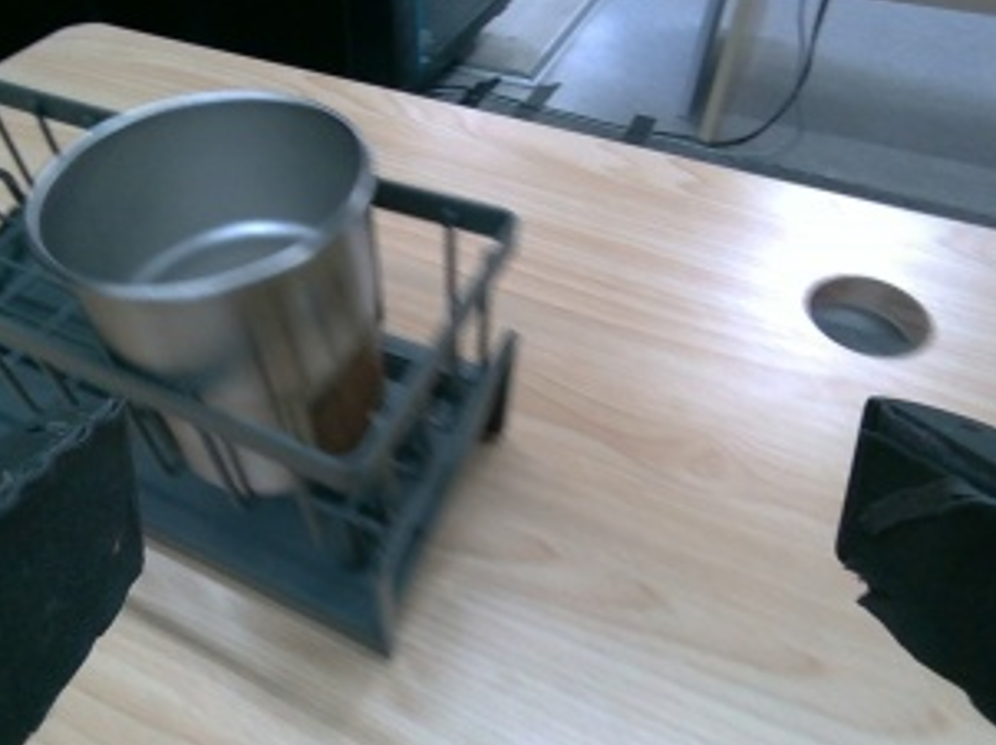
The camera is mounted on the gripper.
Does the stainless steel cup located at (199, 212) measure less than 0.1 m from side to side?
yes
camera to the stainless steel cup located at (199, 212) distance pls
Close to 21 cm.
